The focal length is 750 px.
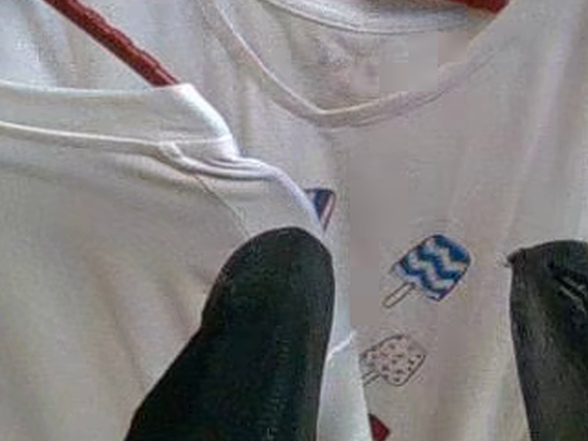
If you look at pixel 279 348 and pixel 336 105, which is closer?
pixel 279 348

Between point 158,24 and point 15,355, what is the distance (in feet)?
0.552

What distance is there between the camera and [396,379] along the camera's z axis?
453mm

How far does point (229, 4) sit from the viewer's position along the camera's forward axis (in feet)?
1.189

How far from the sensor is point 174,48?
36.5 cm

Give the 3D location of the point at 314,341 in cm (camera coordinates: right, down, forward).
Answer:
(0.2, 1.3, 8.1)

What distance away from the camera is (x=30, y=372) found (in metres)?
0.359

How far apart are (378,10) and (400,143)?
6.7 centimetres

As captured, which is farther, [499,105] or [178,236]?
[499,105]

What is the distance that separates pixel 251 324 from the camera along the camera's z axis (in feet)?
0.254

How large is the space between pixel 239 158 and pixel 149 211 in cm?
4.4

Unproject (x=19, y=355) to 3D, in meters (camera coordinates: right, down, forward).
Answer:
(-0.126, 0.062, 0.353)

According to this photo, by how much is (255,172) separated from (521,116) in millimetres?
178

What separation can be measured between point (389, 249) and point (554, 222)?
9.2 centimetres

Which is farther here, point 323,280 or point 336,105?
point 336,105

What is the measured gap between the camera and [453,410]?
0.437 meters

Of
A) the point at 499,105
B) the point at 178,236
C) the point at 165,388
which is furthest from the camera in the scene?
the point at 499,105

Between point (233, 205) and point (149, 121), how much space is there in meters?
0.036

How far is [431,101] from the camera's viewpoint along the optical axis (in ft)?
1.188

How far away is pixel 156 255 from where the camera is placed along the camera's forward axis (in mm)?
265

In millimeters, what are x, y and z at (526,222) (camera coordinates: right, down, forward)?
(118, 1, 371)

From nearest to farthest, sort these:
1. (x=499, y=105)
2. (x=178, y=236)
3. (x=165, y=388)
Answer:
(x=165, y=388) < (x=178, y=236) < (x=499, y=105)

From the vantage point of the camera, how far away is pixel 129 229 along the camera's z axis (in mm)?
263
